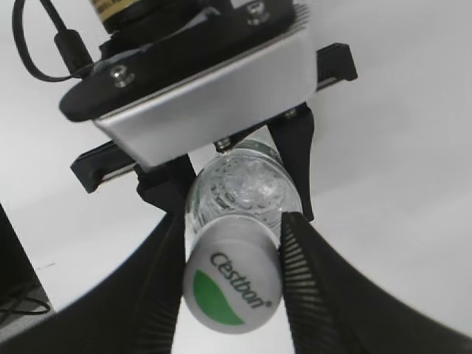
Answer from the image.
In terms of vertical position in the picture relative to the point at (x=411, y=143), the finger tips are further down.
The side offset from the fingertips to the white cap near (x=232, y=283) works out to 1 millimeter to the left.
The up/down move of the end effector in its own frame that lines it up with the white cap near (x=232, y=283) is 4 millimeters down.
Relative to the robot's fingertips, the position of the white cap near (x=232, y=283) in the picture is lower.
